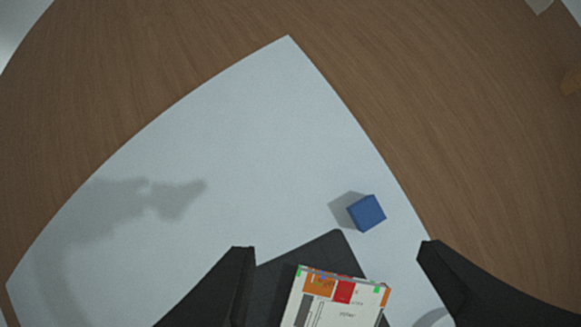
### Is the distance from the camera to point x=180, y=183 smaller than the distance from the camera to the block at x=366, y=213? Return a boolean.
false

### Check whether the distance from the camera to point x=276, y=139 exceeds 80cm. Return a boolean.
false

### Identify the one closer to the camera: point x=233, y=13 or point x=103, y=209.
point x=103, y=209

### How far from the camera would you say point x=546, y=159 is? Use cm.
around 91.4cm

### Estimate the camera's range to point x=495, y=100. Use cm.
around 100.7cm

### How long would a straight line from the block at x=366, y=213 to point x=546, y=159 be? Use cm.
around 172.5cm

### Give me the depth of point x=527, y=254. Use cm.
around 84.1cm

